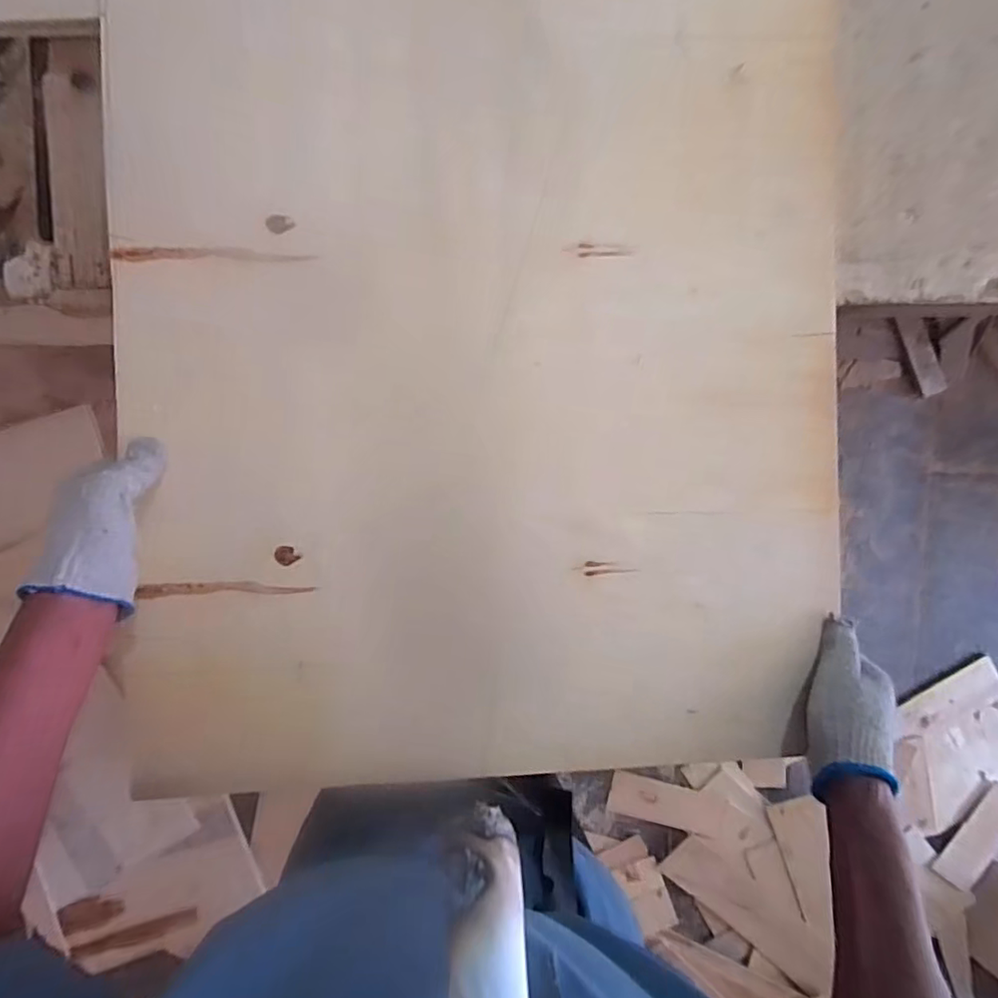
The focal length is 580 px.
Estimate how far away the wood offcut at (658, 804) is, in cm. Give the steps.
Edge pixels: (609, 789), (722, 819)
True span ≈ 28.3 cm
Span in the image = √((722 - 609)² + (819 - 789)²) = 117 px
Distance = focal length × true span / span in the image = 580 × 28.3 / 117 = 140.3 cm
